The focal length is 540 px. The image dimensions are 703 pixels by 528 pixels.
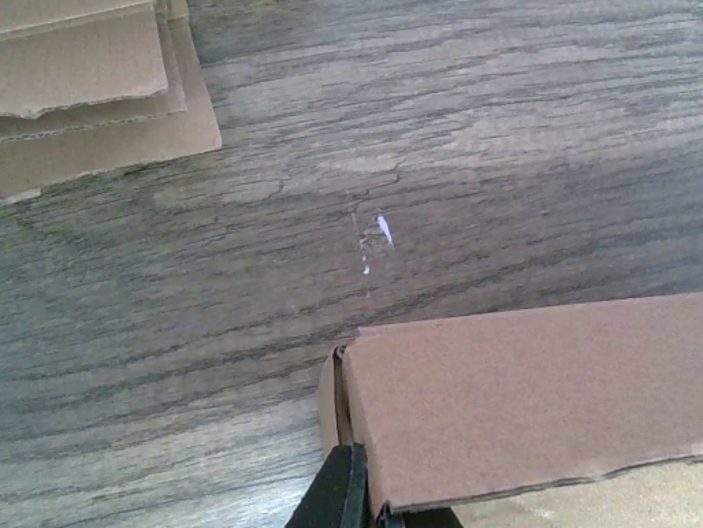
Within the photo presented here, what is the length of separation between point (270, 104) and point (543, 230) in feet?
0.388

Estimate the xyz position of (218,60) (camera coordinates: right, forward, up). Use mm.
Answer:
(-51, 210, 78)

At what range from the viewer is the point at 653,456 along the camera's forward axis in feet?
0.292

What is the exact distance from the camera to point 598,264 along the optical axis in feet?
0.694

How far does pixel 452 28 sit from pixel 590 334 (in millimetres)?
152

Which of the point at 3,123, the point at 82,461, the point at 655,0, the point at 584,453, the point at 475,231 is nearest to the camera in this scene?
the point at 584,453

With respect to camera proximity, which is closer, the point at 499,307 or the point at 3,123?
the point at 3,123

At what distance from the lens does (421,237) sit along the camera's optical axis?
8.13 inches

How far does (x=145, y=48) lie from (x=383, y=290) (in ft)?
0.374

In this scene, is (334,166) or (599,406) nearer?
(599,406)

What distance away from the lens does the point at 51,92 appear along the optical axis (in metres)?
0.157

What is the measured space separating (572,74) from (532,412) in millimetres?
176

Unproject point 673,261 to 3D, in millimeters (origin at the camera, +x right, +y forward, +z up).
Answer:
(133, 215, 1)

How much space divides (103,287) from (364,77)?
4.99 inches

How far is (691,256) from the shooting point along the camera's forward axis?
0.216 metres

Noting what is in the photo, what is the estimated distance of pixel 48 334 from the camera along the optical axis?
188 mm

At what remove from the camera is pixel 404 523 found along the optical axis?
0.209 feet

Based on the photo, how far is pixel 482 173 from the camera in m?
0.213

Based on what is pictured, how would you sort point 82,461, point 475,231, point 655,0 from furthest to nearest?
1. point 655,0
2. point 475,231
3. point 82,461

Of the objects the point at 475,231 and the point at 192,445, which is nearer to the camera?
the point at 192,445

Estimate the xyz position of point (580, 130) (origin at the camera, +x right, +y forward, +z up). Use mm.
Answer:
(95, 221, 55)

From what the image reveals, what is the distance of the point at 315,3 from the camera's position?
0.218 meters

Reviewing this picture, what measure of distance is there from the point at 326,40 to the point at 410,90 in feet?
0.129
